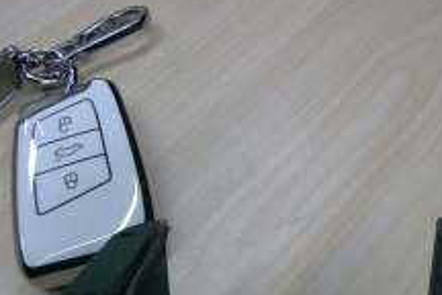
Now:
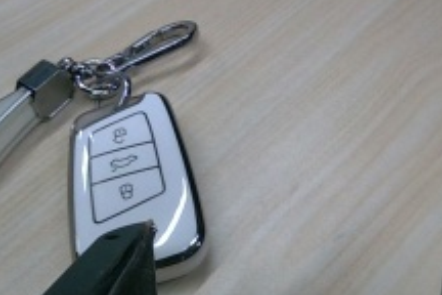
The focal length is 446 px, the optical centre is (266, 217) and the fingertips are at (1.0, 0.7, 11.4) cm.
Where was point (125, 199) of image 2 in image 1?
[70, 189]
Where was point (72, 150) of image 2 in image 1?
[16, 141]
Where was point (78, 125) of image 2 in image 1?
[23, 115]
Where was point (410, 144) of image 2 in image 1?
[369, 123]
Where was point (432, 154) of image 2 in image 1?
[392, 133]
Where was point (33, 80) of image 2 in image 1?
out of view
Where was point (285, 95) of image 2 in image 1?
[241, 78]
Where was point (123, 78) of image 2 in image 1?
[69, 65]
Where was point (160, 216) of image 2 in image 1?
[108, 204]
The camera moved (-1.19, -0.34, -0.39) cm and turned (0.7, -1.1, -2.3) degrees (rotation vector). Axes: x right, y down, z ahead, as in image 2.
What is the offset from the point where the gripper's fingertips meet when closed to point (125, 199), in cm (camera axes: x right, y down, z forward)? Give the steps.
Same point in image 1: (70, 189)
Lens distortion: small
Without the rotation = (70, 189) rotated by (-0.7, 1.1, 2.3) degrees = (81, 187)
Shift in x = 81 − 125 = -44 px
Pixels from centre = 81 − 266 = -185 px
Depth = (focal length × move right − pixels from centre × move ahead) / shift = (446 × (-1.19) − (-185) × (-0.39)) / (-44) = (-530.74 − 72.15) / (-44) = -602.89 / (-44) = 13.7 cm
Right of the camera = (x − centre x) × depth / focal length = (125 − 266) × 13.7 / 446 = -4.3 cm
Down from the camera = (y − centre y) × depth / focal length = (199 − 217) × 13.7 / 446 = -0.6 cm
Offset = (right, down, depth) − fingertips = (-4.3, -0.6, 13.7) − (1.0, 0.7, 11.4) = (-5.3, -1.3, 2.3) cm
Between the fingers? no
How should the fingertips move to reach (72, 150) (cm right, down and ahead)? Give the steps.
Same point in image 1: (16, 141)
Lens distortion: small
Without the rotation = (16, 141) rotated by (-0.7, 1.1, 2.3) degrees = (31, 138)
Shift in x = 31 − 72 = -41 px
Pixels from centre = 31 − 266 = -235 px
Depth = (focal length × move right − pixels from centre × move ahead) / shift = (446 × (-1.19) − (-235) × (-0.39)) / (-41) = (-530.74 − 91.65) / (-41) = -622.39 / (-41) = 15.2 cm
Right of the camera = (x − centre x) × depth / focal length = (72 − 266) × 15.2 / 446 = -6.6 cm
Down from the camera = (y − centre y) × depth / focal length = (150 − 217) × 15.2 / 446 = -2.3 cm
Offset = (right, down, depth) − fingertips = (-6.6, -2.3, 15.2) − (1.0, 0.7, 11.4) = (-7.6, -3.0, 3.8) cm
Between the fingers? no
